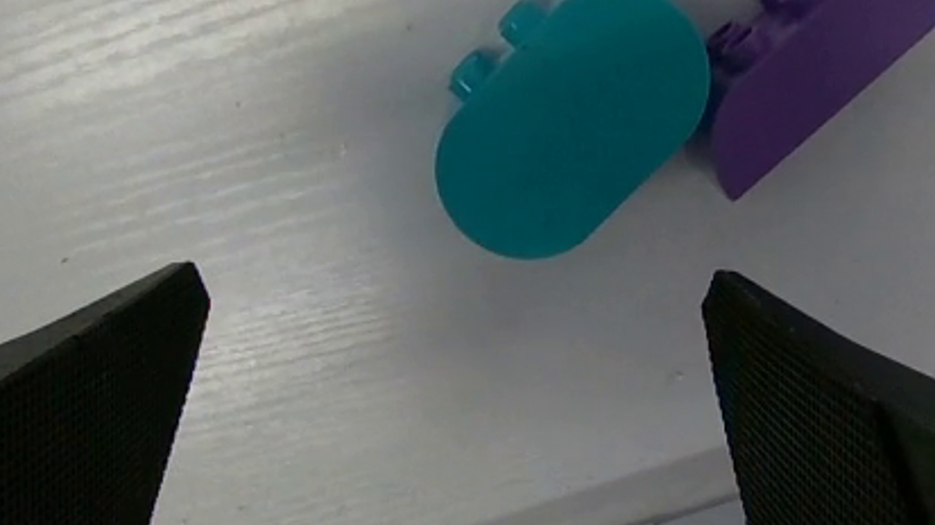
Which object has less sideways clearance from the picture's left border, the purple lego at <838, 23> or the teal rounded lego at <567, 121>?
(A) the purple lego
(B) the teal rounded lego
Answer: (B) the teal rounded lego
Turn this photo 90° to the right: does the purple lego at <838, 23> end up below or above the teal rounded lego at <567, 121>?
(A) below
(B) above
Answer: (A) below
